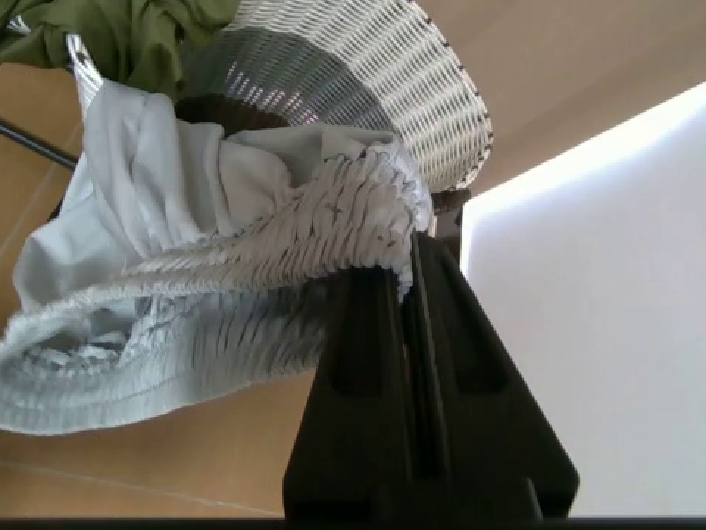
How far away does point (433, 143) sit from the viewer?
68.0 cm

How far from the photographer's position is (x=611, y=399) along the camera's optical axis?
0.717m

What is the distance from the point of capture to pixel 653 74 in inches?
30.68

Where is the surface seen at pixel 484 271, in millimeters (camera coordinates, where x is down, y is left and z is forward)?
(15, -284, 1029)

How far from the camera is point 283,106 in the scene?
73.5 centimetres

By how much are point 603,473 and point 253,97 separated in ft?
2.472

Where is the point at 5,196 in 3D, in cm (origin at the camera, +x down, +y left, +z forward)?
(-8.8, 44.6, 61.8)

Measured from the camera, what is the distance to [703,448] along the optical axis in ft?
1.977

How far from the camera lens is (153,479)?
0.641 m

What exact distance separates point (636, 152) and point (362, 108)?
499 mm

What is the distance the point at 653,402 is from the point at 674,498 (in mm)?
124

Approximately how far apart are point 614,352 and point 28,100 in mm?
939

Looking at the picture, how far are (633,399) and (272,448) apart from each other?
0.547 m

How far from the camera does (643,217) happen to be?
78.1 centimetres

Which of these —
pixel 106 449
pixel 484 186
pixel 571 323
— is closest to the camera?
pixel 106 449

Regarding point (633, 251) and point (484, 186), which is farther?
point (484, 186)

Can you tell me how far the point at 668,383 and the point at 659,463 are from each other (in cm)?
10.9

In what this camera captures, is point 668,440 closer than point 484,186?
Yes

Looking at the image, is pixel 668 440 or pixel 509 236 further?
pixel 509 236

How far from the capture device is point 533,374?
84.2cm

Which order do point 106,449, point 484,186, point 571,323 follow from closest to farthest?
1. point 106,449
2. point 571,323
3. point 484,186

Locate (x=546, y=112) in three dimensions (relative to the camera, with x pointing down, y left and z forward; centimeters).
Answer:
(-28.9, -36.8, 90.1)

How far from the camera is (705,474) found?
591 mm
